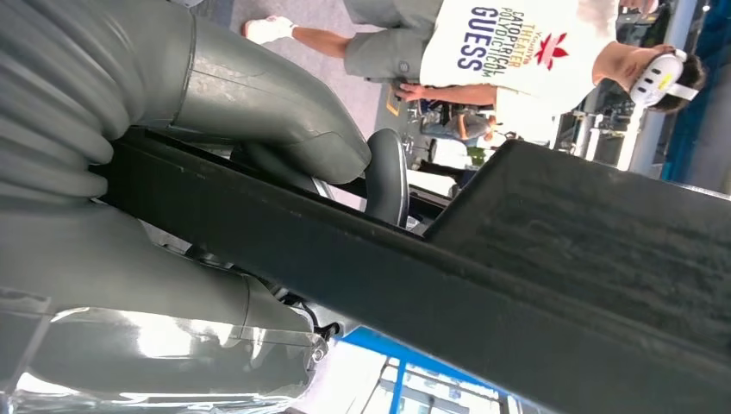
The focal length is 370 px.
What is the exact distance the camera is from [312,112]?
101 millimetres

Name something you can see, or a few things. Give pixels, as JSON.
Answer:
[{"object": "white printed shirt", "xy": [517, 44]}]
